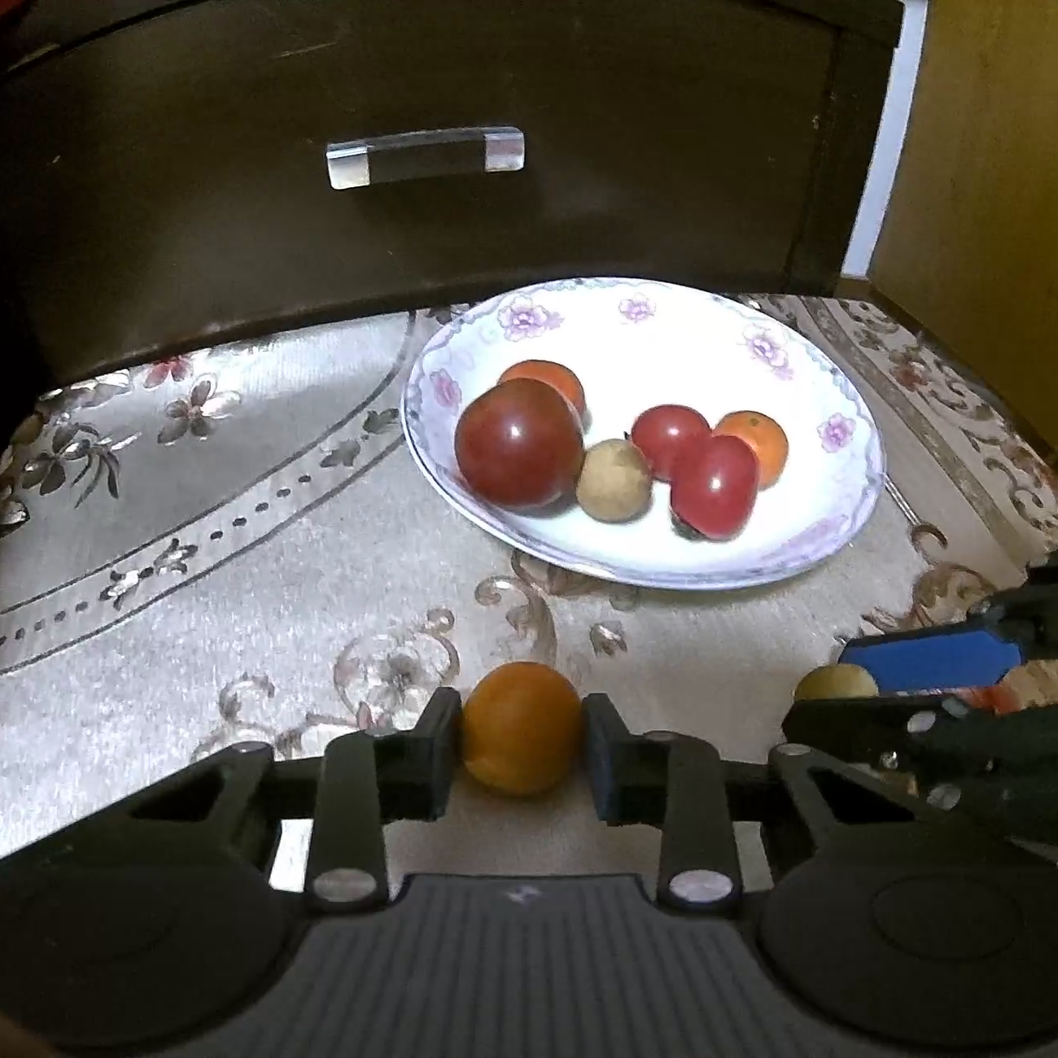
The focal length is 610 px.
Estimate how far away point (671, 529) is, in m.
0.20
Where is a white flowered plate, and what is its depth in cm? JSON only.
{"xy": [640, 343], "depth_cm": 26.6}
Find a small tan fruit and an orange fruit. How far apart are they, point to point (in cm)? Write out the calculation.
Small tan fruit: at (613, 490), depth ≈ 19.1 cm
Orange fruit: at (522, 718), depth ≈ 13.2 cm
Difference across the image ≈ 6.5 cm
Depth difference = 19.1 - 13.2 = 5.9 cm
Straight-line distance = √(difference across the image² + depth difference²) = √(6.5² + 5.9²) = 8.8 cm
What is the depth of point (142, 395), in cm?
25.6
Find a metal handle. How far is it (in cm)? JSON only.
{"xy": [486, 148], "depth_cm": 22.6}
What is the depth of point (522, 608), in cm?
19.2
